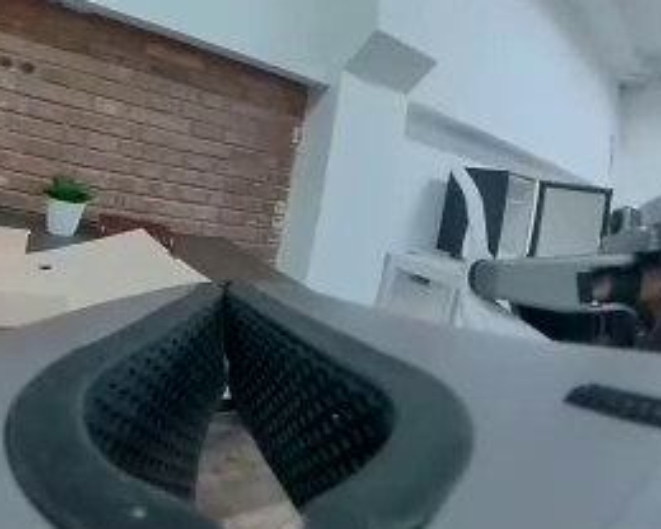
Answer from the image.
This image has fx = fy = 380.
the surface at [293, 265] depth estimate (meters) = 1.596
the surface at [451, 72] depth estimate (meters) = 1.917
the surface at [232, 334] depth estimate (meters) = 0.108
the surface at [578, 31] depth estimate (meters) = 3.392
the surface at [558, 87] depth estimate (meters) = 3.061
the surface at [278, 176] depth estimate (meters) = 1.545
